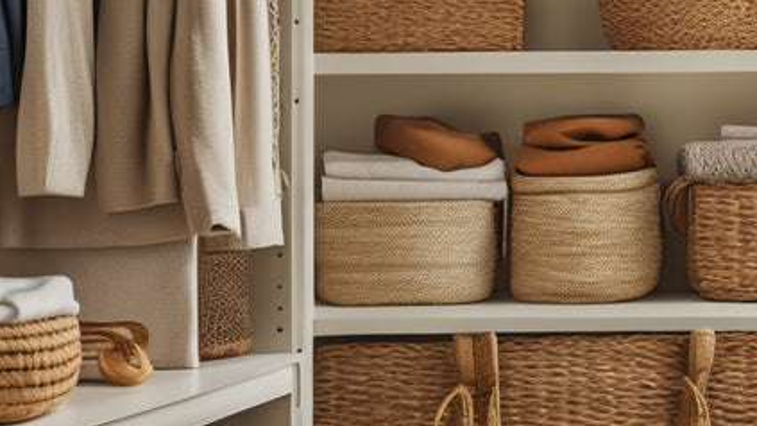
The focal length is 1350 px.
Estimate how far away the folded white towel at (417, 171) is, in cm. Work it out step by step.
Edges: (321, 163), (506, 171)
True size ~ 35.6 cm
Size in the image = sqrt((506 - 321)**2 + (171 - 163)**2) = 185 px
Depth = focal length * true size / size in the image = 1350 * 35.6 / 185 = 259.8 cm
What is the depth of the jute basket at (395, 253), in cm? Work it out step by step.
Edges: (314, 254), (498, 252)
True size ~ 35.0 cm
Size in the image = sqrt((498 - 314)**2 + (254 - 252)**2) = 184 px
Depth = focal length * true size / size in the image = 1350 * 35.0 / 184 = 256.8 cm
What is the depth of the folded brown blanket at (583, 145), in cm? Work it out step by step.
Edges: (515, 157), (652, 154)
True size ~ 26.7 cm
Size in the image = sqrt((652 - 515)**2 + (157 - 154)**2) = 137 px
Depth = focal length * true size / size in the image = 1350 * 26.7 / 137 = 263.1 cm
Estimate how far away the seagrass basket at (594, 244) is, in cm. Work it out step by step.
Edges: (509, 236), (661, 236)
True size ~ 29.2 cm
Size in the image = 661 - 509 = 152 px
Depth = focal length * true size / size in the image = 1350 * 29.2 / 152 = 259.3 cm
